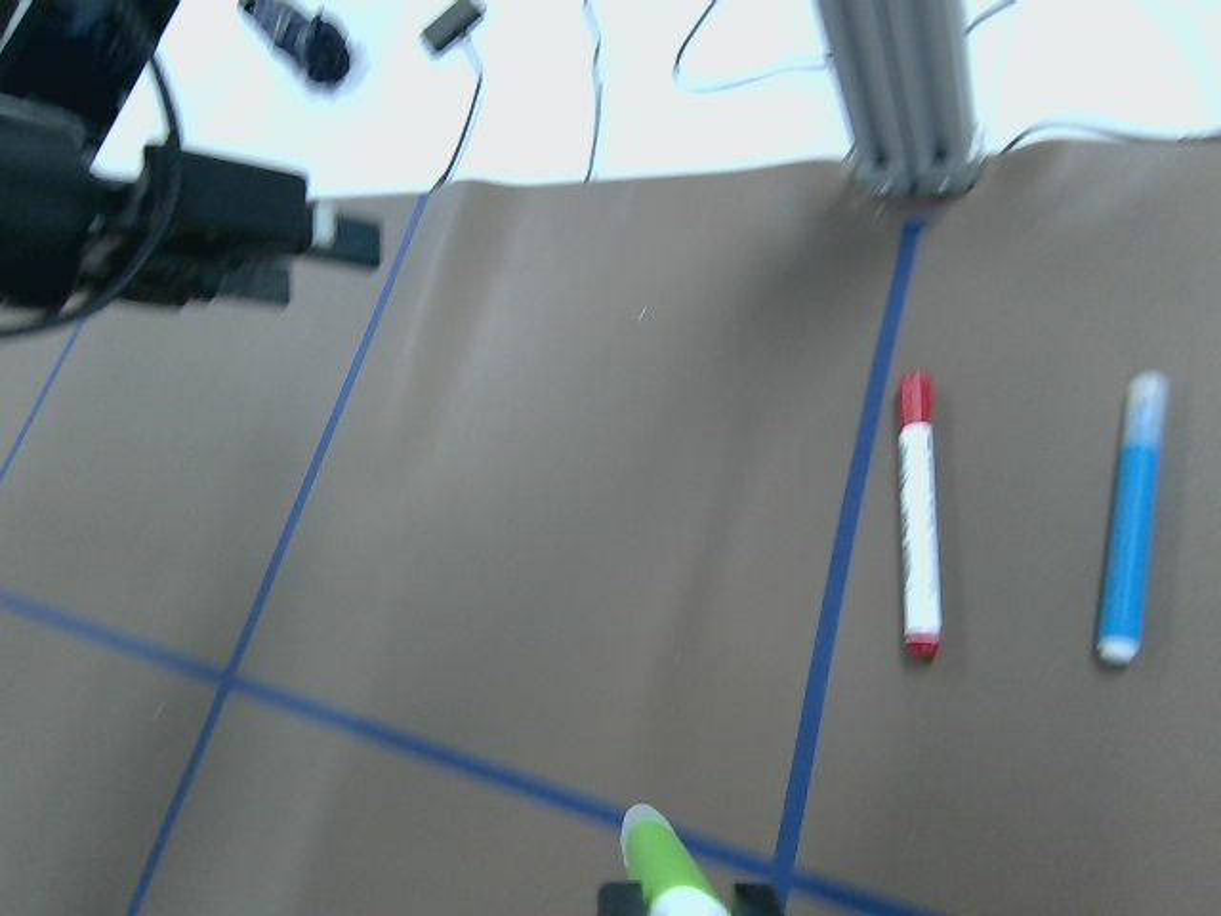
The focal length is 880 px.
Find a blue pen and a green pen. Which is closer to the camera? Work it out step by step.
Blue pen: pixel (1120, 621), depth ≈ 38.3 cm
Green pen: pixel (676, 888), depth ≈ 15.9 cm
Compare the depths: 15.9 < 38.3
Answer: green pen
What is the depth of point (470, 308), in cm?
64.9
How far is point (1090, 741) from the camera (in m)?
0.38
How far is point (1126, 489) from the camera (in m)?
0.40
